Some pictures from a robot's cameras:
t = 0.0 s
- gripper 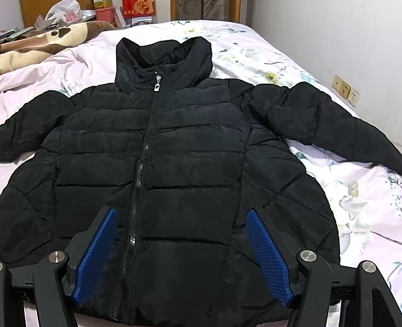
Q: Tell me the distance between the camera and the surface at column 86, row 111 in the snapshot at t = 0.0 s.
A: Around 17.7 in.
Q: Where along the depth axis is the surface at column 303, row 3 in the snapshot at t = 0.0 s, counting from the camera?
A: Around 52.9 in.
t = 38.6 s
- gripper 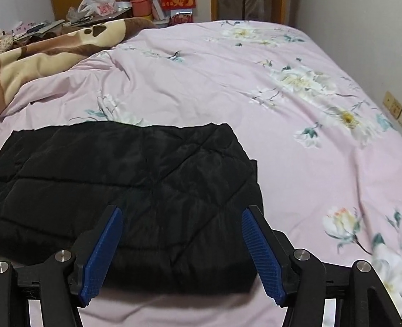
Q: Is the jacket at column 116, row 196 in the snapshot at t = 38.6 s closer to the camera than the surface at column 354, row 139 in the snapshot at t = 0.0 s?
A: Yes.
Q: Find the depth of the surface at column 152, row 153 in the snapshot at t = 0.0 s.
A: Around 14.2 in.
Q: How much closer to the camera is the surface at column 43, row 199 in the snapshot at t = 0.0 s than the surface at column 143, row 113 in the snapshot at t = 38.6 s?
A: 10.4 in.
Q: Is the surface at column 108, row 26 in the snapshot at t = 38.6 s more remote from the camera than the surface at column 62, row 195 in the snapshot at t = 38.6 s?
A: Yes.
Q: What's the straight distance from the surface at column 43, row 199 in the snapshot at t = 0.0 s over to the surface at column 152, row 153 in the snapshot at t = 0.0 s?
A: Around 7.5 in.
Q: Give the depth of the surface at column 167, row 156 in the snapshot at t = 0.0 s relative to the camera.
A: Around 13.8 in.
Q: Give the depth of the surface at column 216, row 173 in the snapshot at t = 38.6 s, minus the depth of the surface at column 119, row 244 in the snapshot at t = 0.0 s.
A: 1.7 in.
